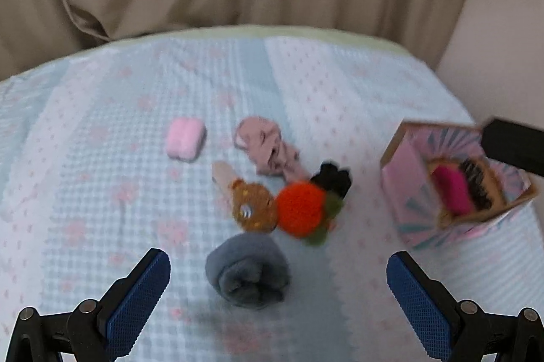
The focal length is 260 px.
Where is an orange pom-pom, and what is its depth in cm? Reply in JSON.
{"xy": [301, 207], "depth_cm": 30.3}
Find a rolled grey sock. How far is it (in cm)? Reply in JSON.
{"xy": [249, 274], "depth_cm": 21.9}
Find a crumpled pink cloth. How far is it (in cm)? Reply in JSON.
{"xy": [269, 147], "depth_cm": 37.6}
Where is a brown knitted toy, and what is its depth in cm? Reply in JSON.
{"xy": [250, 203], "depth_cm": 30.1}
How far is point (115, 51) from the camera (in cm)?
55.5
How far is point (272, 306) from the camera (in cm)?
26.6
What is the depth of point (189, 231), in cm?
30.6
